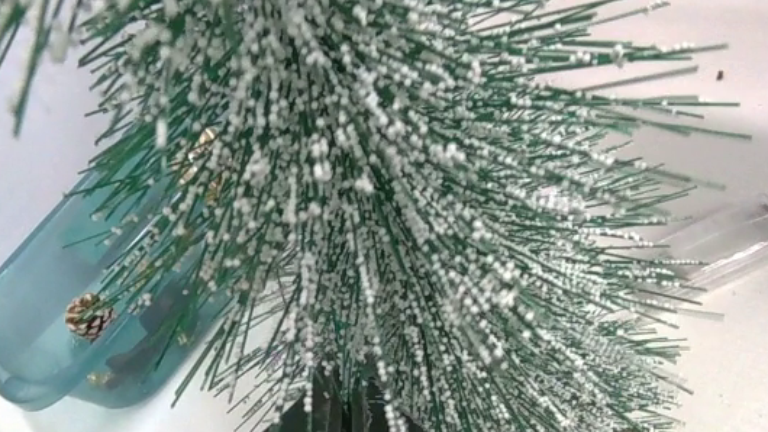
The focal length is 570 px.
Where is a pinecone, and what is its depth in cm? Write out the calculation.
Pixel: (86, 321)
Edges: (72, 333), (97, 305)
Size in pixels = √((97 − 72)² + (333 − 305)²) = 38 px
True size ≈ 3.5 cm
Depth = focal length × true size / size in pixels = 570 × 3.5 / 38 = 52.5 cm
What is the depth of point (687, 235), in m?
0.33
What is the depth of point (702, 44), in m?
0.41
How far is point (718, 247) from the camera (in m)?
0.32
